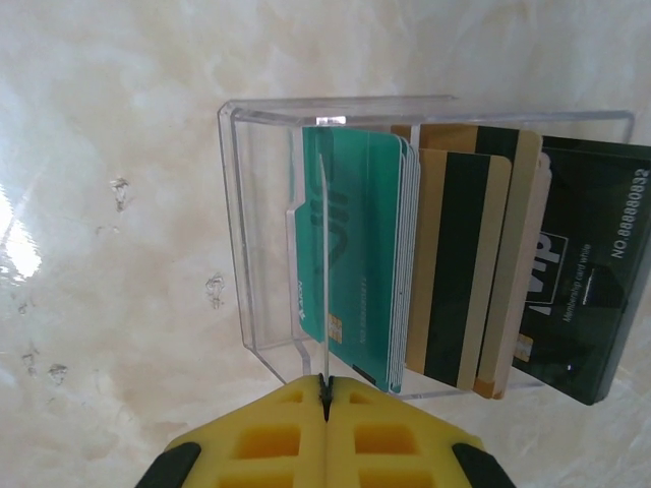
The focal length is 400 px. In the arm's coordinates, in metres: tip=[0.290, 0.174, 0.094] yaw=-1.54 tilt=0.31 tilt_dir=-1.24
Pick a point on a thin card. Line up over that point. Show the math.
Thin card: pixel (326, 265)
Spot straight below the gripper: (267, 265)
Error right in the picture: about 0.016 m
Error up in the picture: about 0.010 m
Picture right, in the arm's axes = (cos(yaw), sin(yaw)) = (cos(-1.54), sin(-1.54)) = (0.031, -1.000)
Picture up, in the arm's axes = (-sin(yaw), cos(yaw)) = (1.000, 0.031)
Move = error right * picture right + error up * picture up = 0.016 * (0.031, -1.000) + 0.010 * (1.000, 0.031) = (0.010, -0.016) m
Goal = tip + move = (0.290, 0.174) + (0.010, -0.016) = (0.300, 0.158) m
Distance to move = sqrt(0.010^2 + (-0.016)^2) = 0.019 m
Lined up before the move (within 0.02 m)? 0.019 < 0.02, so yes
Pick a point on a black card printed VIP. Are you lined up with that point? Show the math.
Black card printed VIP: pixel (590, 254)
Spot straight below the gripper: (267, 265)
Error right in the picture: about 0.095 m
Error up in the picture: about 0.018 m
Picture right, in the arm's axes = (cos(yaw), sin(yaw)) = (cos(-1.54), sin(-1.54)) = (0.031, -1.000)
Picture up, in the arm's axes = (-sin(yaw), cos(yaw)) = (1.000, 0.031)
Move = error right * picture right + error up * picture up = 0.095 * (0.031, -1.000) + 0.018 * (1.000, 0.031) = (0.021, -0.094) m
Goal = tip + move = (0.290, 0.174) + (0.021, -0.094) = (0.311, 0.080) m
Distance to move = sqrt(0.021^2 + (-0.094)^2) = 0.096 m
Lined up (within 0.02 m)? 0.096 >= 0.02, so no
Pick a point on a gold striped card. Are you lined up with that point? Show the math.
Gold striped card: pixel (459, 275)
Spot straight below the gripper: (267, 265)
Error right in the picture: about 0.055 m
Error up in the picture: about 0.010 m, ignoring height (the point only appears below the landing spot because of the viewpoint)
Picture right, in the arm's axes = (cos(yaw), sin(yaw)) = (cos(-1.54), sin(-1.54)) = (0.031, -1.000)
Picture up, in the arm's axes = (-sin(yaw), cos(yaw)) = (1.000, 0.031)
Move = error right * picture right + error up * picture up = 0.055 * (0.031, -1.000) + 0.010 * (1.000, 0.031) = (0.012, -0.055) m
Goal = tip + move = (0.290, 0.174) + (0.012, -0.055) = (0.302, 0.119) m
Distance to move = sqrt(0.012^2 + (-0.055)^2) = 0.056 m
Lined up (within 0.02 m)? 0.056 >= 0.02, so no
